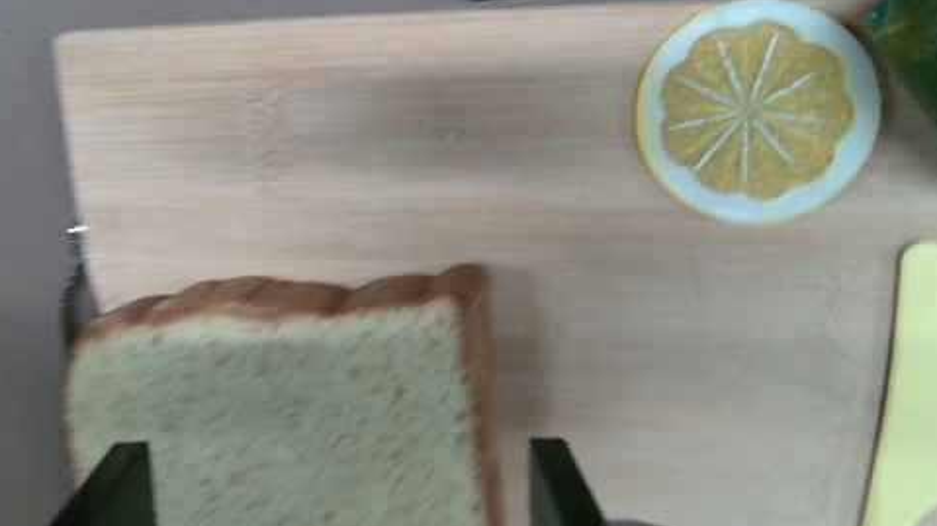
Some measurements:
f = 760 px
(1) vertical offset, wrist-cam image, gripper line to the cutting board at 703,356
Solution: 0.4 cm up
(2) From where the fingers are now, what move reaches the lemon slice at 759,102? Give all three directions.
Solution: 10.6 cm right, 7.7 cm up, 3.8 cm forward
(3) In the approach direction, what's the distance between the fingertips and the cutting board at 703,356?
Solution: 5.2 cm
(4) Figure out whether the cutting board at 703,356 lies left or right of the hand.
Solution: right
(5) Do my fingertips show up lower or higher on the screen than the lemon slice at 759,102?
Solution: lower
